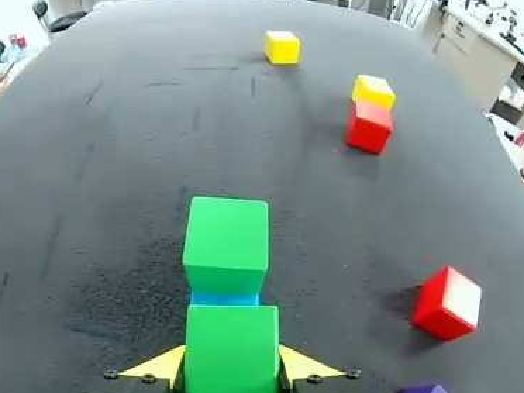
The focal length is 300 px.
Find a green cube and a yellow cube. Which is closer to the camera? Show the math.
Green cube: pixel (231, 340), depth ≈ 9.0 cm
Yellow cube: pixel (283, 47), depth ≈ 27.0 cm
Depths: 9.0 < 27.0
Closer: green cube
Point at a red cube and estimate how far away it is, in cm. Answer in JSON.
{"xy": [447, 314], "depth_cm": 12.5}
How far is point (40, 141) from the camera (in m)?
0.223
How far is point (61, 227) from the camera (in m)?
0.179
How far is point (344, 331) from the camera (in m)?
0.150
